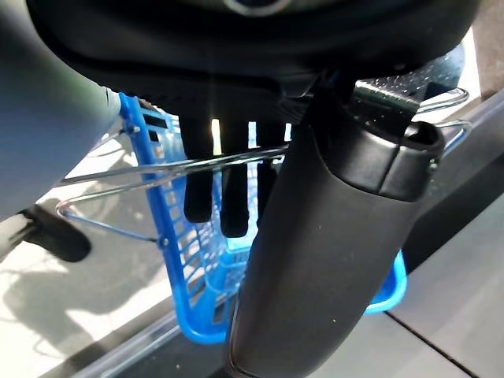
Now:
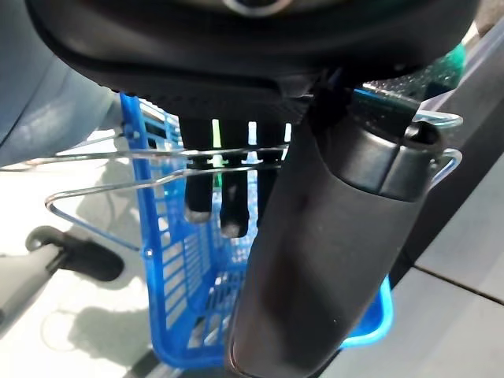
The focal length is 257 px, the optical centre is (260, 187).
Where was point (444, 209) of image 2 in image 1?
[416, 250]
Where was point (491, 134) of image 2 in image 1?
[474, 188]
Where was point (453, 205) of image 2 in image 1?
[426, 249]
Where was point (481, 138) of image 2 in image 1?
[465, 190]
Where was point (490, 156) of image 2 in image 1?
[469, 209]
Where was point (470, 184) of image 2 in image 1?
[445, 232]
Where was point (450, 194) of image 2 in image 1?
[425, 238]
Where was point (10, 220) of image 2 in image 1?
out of view
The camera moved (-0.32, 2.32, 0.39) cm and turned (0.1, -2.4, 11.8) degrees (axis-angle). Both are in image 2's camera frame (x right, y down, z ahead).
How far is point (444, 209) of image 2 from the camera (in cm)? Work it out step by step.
In image 1: (416, 250)
Lens distortion: small
Corrected for the turn = (416, 250) rotated by (-0.1, 2.4, -11.8) degrees = (441, 217)
Shift in y = 217 - 209 = 8 px, too small to triangulate
Depth by eye ≈ 68.0 cm
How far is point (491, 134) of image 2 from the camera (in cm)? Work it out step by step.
In image 1: (474, 188)
Lens distortion: small
Corrected for the turn = (474, 188) rotated by (-0.1, 2.4, -11.8) degrees = (488, 142)
Shift in y = 142 - 134 = 8 px, too small to triangulate
Depth by eye ≈ 71.2 cm
